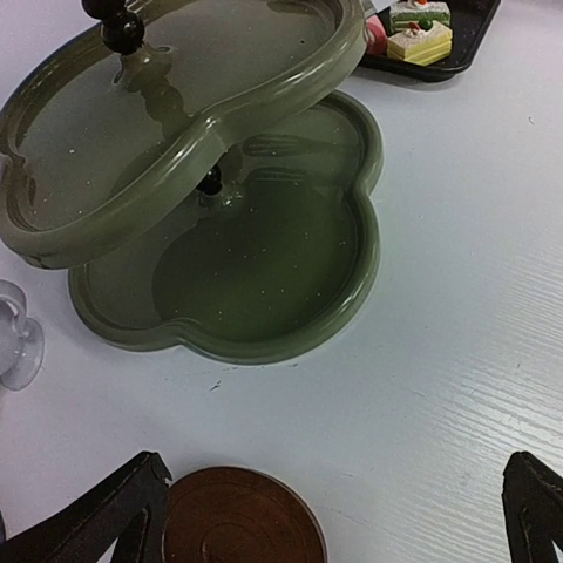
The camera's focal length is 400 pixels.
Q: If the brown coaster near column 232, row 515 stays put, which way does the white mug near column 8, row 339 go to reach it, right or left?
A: Right.
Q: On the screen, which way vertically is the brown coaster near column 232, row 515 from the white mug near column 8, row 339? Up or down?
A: Down.
